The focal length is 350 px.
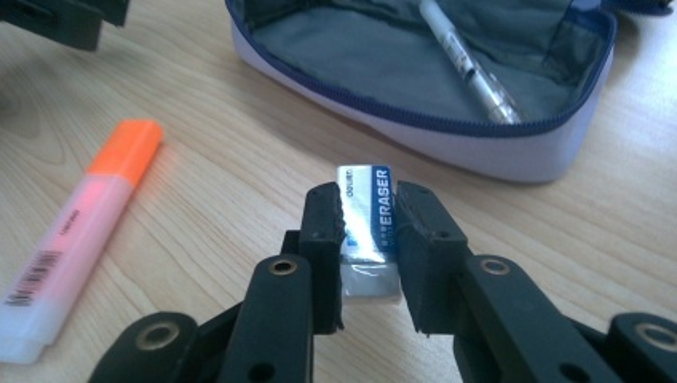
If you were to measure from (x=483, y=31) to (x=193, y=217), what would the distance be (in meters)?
0.210

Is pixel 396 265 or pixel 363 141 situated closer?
pixel 396 265

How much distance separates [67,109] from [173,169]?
11.0 cm

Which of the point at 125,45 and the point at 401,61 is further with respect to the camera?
the point at 125,45

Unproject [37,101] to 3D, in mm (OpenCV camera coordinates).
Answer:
(-210, -63, 240)

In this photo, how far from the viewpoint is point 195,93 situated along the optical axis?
0.753ft

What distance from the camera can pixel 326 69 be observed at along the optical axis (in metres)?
0.214

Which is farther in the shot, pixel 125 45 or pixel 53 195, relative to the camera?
pixel 125 45

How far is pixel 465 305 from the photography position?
2.74 inches

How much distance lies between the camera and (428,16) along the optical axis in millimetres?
224

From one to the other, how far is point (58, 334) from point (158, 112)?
0.135 m

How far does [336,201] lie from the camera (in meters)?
0.092

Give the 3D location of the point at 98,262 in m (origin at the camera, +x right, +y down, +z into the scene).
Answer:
(-0.109, 0.032, 0.156)

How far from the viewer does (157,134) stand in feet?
0.628

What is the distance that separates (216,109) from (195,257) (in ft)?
0.341

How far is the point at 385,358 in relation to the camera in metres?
0.122

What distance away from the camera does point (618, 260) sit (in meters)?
0.136

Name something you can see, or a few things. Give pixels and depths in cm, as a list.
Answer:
- orange highlighter (75, 232): 14.8 cm
- open pencil case (447, 96): 19.4 cm
- pen (467, 67): 19.0 cm
- eraser (368, 229): 9.2 cm
- tabletop (224, 177): 18.1 cm
